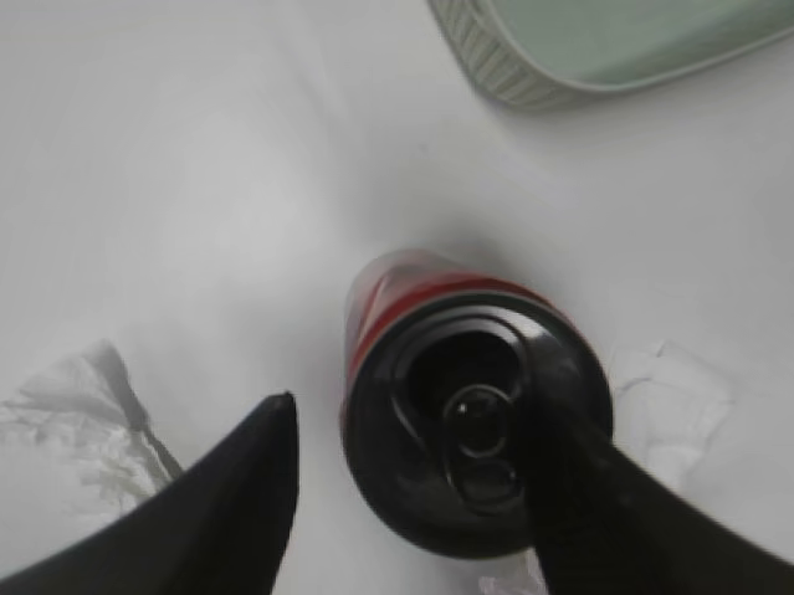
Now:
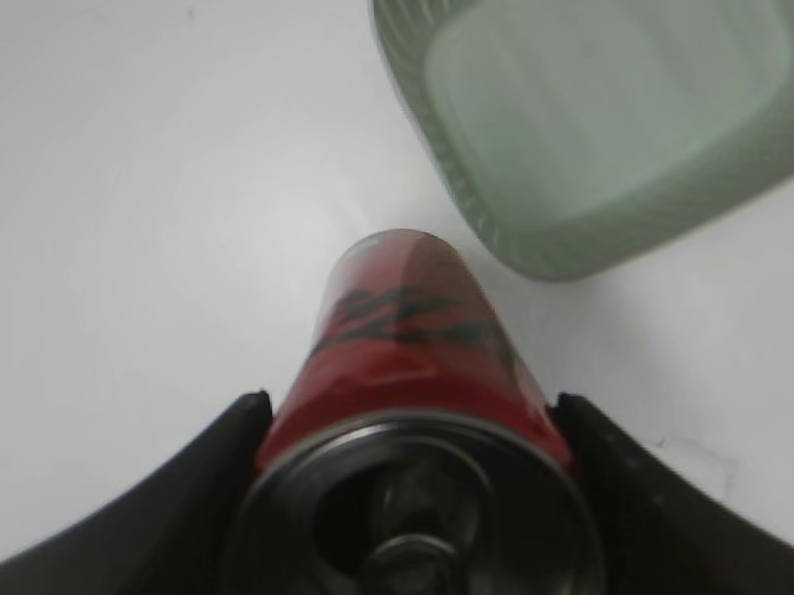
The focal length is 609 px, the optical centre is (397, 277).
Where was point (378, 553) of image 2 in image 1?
moved
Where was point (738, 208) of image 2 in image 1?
[771, 67]
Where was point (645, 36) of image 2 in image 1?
out of view
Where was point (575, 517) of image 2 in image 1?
on the gripper
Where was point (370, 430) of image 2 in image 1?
moved
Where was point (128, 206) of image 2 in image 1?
out of view
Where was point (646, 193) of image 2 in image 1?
[671, 35]
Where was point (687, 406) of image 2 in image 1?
[692, 302]
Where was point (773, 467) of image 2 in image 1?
[779, 379]
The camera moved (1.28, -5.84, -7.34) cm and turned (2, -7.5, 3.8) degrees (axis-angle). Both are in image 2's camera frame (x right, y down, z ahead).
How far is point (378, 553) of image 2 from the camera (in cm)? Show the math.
Same point in image 1: it moved, so can't triangulate
Estimated depth ≈ 8.2 cm
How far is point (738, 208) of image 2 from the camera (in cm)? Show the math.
Same point in image 1: (771, 67)
Lens distortion: small
Without the rotation = (771, 67) rotated by (-2, 7.5, -3.8) degrees = (869, 43)
Parallax in y = 43 - 208 = -165 px
Pixels from centre = 43 - 277 = -234 px
Depth = (focal length × move down - pixels from centre × move ahead) / parallax = (609 × (-5.84) - (-234) × (-7.34)) / (-165) = (-3556.56 - 1717.56) / (-165) = -5274.12 / (-165) = 32.0 cm
